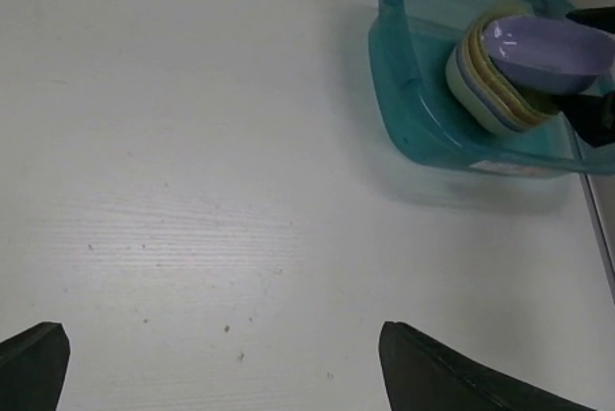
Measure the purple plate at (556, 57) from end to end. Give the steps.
True size: about 13.3 cm
Opposite edges: (483, 37), (608, 69)
Size in pixels = sqrt((608 - 483)^2 + (69 - 37)^2) = 129 px
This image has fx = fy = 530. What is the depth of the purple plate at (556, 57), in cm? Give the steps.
Depth = focal length * true size / size in pixels = 530 * 13.3 / 129 = 54.6 cm
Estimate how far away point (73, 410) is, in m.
0.383
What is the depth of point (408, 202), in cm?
58.1
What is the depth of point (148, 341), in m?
0.420
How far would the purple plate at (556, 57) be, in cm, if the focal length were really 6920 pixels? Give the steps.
Depth = focal length * true size / size in pixels = 6920 * 13.3 / 129 = 713.5 cm
